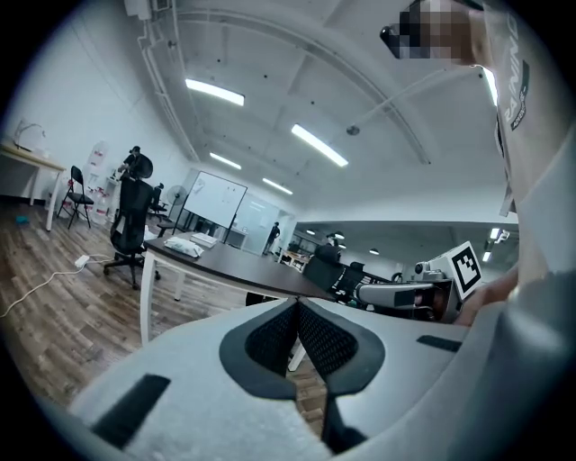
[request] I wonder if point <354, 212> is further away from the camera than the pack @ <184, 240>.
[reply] yes
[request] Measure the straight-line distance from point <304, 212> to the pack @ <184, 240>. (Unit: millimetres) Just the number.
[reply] 5266
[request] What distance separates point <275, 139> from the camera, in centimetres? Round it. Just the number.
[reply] 359
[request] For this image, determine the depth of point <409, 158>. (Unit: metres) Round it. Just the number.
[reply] 2.06
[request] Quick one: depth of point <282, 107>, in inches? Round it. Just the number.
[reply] 94
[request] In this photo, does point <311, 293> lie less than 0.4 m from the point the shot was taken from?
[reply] no
